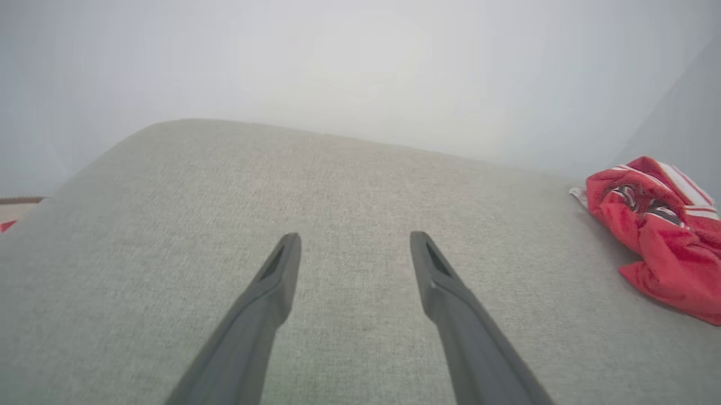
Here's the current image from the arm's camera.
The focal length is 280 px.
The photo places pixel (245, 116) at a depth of 57 cm.
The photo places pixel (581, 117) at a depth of 59 cm.
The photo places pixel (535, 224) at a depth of 31 cm.
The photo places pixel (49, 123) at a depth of 57 cm.
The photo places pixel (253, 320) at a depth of 7 cm.
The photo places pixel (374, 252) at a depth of 24 cm.
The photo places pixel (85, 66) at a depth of 51 cm.
